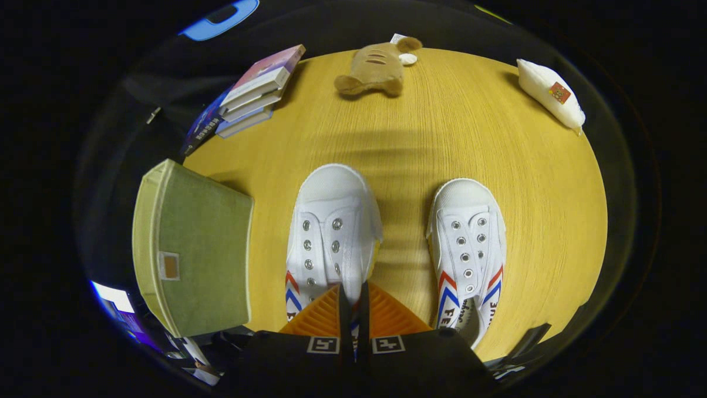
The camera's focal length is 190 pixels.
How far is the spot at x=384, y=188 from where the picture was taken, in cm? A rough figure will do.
25 cm
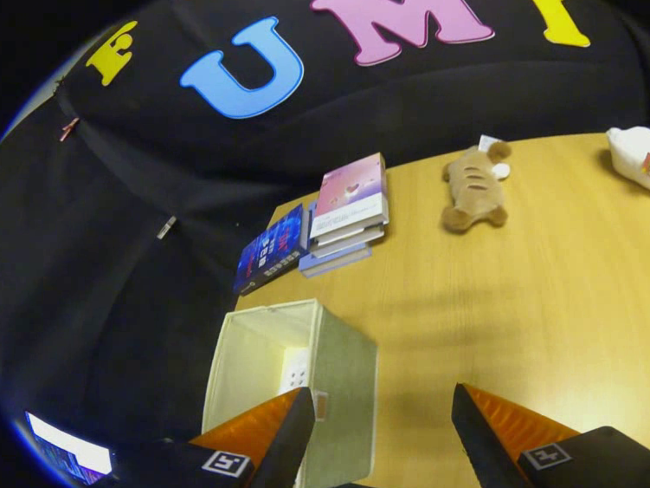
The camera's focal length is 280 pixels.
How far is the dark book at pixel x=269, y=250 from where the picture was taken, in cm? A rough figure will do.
71 cm
